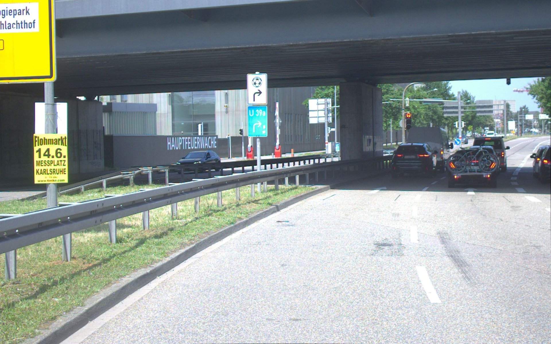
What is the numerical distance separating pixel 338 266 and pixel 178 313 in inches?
166

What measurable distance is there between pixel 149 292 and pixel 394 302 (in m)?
2.64

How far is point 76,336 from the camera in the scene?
8033mm

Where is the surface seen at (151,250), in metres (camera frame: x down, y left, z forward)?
(1.11, 1.65, 13.28)

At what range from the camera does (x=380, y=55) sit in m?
38.3

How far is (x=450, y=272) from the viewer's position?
12909 mm

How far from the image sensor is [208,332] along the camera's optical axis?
852cm

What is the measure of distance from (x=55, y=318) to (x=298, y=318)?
230 centimetres

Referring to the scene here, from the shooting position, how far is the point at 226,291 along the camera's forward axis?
10.8m

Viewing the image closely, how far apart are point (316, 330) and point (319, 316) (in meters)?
0.58

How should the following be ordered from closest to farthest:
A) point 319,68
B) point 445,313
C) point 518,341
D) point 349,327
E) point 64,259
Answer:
point 518,341
point 349,327
point 445,313
point 64,259
point 319,68

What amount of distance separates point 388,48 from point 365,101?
1672cm

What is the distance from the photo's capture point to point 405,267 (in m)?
13.3

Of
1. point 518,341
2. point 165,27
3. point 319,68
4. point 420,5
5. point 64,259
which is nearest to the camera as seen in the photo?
point 518,341

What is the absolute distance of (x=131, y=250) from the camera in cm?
1338

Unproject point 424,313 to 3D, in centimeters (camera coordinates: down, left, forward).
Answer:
(142, -148, 970)

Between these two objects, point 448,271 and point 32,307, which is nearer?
point 32,307

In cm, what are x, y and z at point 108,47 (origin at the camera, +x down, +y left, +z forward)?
(-448, 618, 3670)

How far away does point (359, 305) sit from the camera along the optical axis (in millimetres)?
10086

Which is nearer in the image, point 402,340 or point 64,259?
point 402,340

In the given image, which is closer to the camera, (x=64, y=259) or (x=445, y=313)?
(x=445, y=313)

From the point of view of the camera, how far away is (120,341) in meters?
8.03

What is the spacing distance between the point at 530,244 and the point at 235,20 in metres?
20.2
